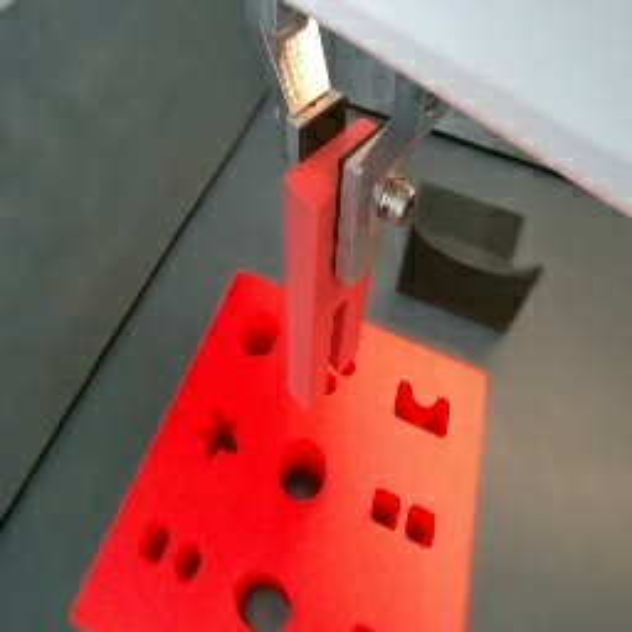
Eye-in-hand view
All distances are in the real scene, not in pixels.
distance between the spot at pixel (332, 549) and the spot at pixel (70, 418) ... 249 mm
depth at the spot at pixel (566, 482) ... 330 mm
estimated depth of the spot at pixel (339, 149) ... 127 mm
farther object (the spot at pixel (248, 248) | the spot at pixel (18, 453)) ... the spot at pixel (248, 248)
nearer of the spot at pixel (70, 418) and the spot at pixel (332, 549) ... the spot at pixel (332, 549)
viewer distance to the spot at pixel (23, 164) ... 330 mm
